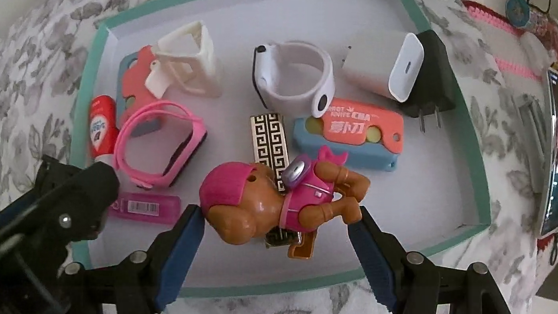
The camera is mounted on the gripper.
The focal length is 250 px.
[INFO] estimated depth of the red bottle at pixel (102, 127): 15.5 cm
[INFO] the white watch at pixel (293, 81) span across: 4.6 cm
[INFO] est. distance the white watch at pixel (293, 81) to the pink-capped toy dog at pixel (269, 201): 10.3 cm
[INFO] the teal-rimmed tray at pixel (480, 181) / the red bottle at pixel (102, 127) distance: 28.3 cm
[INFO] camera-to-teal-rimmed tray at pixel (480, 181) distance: 12.6 cm
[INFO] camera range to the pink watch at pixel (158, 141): 17.1 cm
